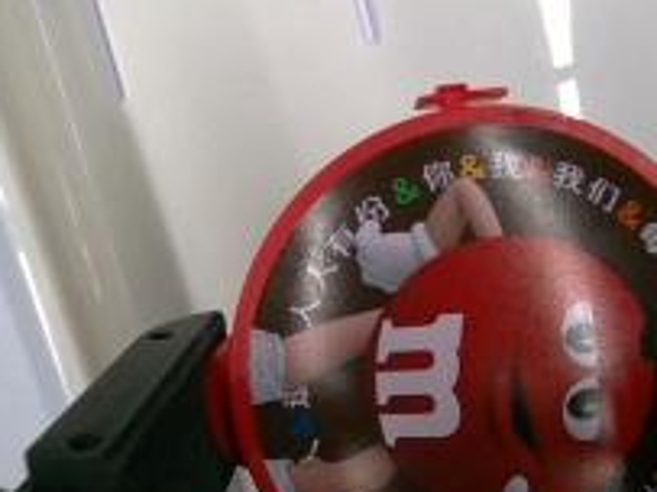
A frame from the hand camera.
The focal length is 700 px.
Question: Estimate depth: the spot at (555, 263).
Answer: ~7.2 cm

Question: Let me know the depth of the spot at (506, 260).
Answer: ~7.2 cm

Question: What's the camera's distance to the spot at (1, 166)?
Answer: ~15.6 cm

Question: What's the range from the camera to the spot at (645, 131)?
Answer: ~15.8 cm

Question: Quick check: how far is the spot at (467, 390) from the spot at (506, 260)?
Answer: ~1.4 cm

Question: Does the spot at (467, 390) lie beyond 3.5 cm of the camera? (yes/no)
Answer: yes

